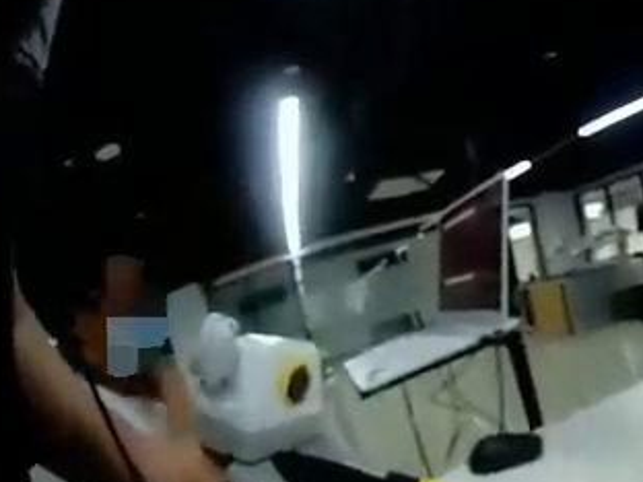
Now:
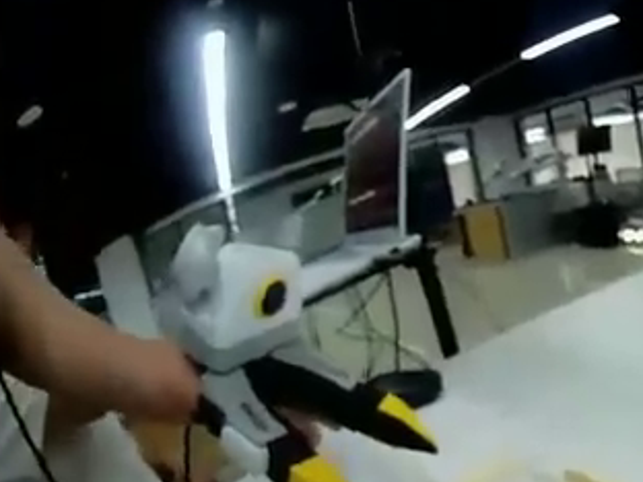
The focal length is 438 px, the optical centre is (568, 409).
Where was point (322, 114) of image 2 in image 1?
[389, 185]
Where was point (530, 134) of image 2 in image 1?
[589, 209]
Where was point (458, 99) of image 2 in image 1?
[520, 175]
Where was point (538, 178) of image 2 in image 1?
[599, 254]
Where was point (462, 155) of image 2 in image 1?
[524, 230]
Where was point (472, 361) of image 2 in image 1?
[567, 428]
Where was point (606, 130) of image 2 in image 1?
out of view
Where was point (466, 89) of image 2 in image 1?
[528, 165]
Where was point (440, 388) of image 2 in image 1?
[540, 449]
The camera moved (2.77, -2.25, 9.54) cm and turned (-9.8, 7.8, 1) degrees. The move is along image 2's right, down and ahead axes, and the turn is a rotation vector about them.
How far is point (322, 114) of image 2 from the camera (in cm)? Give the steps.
Match in image 1: (389, 185)
Lens distortion: too large to triangulate
Depth: about 348.6 cm
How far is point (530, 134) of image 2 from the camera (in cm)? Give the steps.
Match in image 1: (589, 209)
Lens distortion: too large to triangulate
Depth: about 465.2 cm
